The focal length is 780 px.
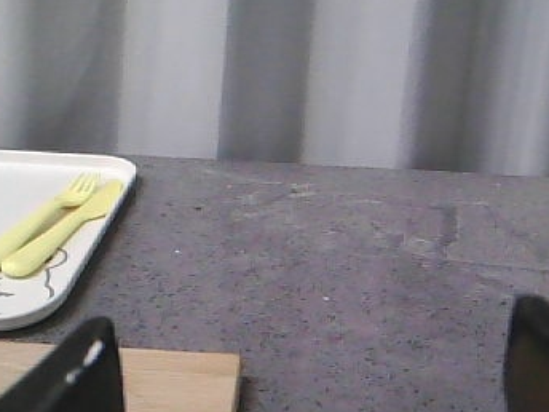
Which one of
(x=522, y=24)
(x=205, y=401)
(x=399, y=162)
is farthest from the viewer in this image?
(x=399, y=162)

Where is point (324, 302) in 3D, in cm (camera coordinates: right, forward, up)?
(3.2, 50.9, -6.2)

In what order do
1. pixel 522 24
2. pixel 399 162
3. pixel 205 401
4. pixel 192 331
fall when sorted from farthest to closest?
pixel 399 162, pixel 522 24, pixel 192 331, pixel 205 401

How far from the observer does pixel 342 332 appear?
47.8 centimetres

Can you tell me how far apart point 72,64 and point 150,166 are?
13.8 centimetres

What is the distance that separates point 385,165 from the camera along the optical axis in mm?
758

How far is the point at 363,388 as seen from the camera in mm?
429

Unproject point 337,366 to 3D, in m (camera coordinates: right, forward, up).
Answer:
(0.036, 0.447, -0.089)

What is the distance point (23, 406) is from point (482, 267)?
1.658 ft

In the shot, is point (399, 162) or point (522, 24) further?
point (399, 162)

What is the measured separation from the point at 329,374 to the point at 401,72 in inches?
14.38

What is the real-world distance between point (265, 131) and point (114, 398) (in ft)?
2.184

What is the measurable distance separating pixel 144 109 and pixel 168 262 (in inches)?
10.83

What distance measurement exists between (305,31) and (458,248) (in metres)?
0.267

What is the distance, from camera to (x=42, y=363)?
101 mm

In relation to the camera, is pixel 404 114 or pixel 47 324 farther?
pixel 404 114

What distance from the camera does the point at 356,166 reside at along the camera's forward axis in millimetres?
766

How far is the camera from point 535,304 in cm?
11.3

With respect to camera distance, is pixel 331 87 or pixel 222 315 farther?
pixel 331 87

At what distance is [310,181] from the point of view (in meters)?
0.703

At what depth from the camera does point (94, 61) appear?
77.3cm

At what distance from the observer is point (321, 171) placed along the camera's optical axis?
2.380ft

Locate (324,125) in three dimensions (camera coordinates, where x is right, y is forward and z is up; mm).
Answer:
(49, 761, 79)
